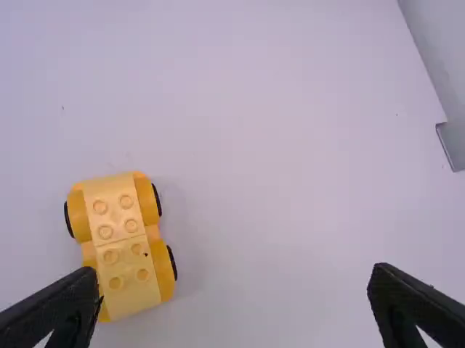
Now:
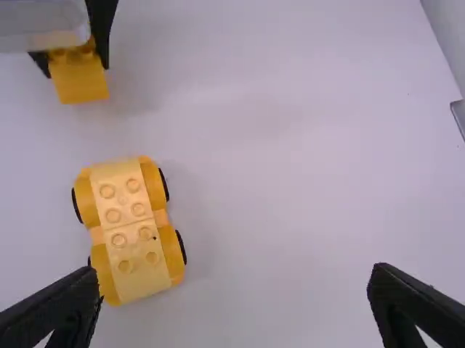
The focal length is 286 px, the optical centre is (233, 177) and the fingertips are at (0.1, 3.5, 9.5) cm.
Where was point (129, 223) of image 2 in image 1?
[121, 239]
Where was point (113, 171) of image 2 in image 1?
[107, 187]
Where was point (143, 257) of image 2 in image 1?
[134, 274]
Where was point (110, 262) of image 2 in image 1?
[101, 278]
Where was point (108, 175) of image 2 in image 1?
[102, 191]
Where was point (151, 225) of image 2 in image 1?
[143, 241]
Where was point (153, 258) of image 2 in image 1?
[144, 275]
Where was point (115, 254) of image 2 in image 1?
[106, 270]
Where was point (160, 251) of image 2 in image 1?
[151, 267]
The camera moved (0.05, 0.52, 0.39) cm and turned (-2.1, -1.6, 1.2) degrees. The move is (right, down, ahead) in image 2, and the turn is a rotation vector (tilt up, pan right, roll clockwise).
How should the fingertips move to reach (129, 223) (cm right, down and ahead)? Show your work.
Match in image 1: (121, 239)
Lens distortion: small
Without the rotation = (121, 239) rotated by (2.1, 1.6, -1.2) degrees = (132, 230)
Shift in y = 230 - 223 = 7 px, too small to triangulate
Depth by eye ≈ 17.8 cm
Right of the camera = (x - centre x) · depth / focal length = (129 - 233) · 17.8 / 286 = -6.5 cm
Down from the camera = (y - centre y) · depth / focal length = (223 - 177) · 17.8 / 286 = 2.9 cm
From the fingertips = (right, down, depth) - fingertips = (-6.5, 2.9, 17.8) - (0.1, 3.5, 9.5) = (-6.6, -0.6, 8.3) cm
Between the fingers? no
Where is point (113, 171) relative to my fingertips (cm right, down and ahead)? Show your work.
Match in image 1: (107, 187)
Lens distortion: small
Without the rotation = (107, 187) rotated by (2.1, 1.6, -1.2) degrees = (117, 179)
Shift in y = 179 - 171 = 8 px, too small to triangulate
Depth by eye ≈ 18.4 cm
Right of the camera = (x - centre x) · depth / focal length = (113 - 233) · 18.4 / 286 = -7.7 cm
Down from the camera = (y - centre y) · depth / focal length = (171 - 177) · 18.4 / 286 = -0.4 cm
From the fingertips = (right, down, depth) - fingertips = (-7.7, -0.4, 18.4) - (0.1, 3.5, 9.5) = (-7.8, -3.9, 8.9) cm
Between the fingers? no
